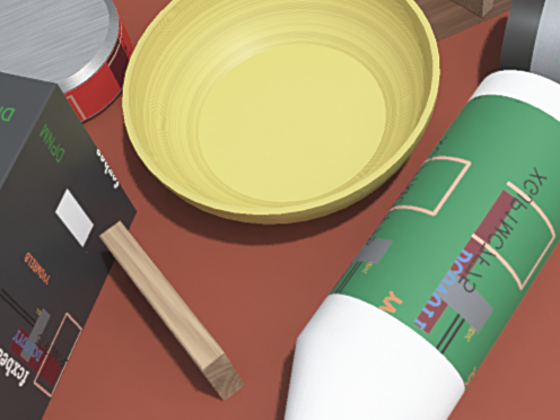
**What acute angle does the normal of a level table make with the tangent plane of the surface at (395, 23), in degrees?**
Approximately 28°

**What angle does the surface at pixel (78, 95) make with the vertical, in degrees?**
Approximately 0°

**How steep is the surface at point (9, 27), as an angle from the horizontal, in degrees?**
Approximately 0°

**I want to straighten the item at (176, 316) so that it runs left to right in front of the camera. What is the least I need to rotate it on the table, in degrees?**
Approximately 53°

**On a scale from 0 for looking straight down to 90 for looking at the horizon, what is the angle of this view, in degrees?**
Approximately 31°

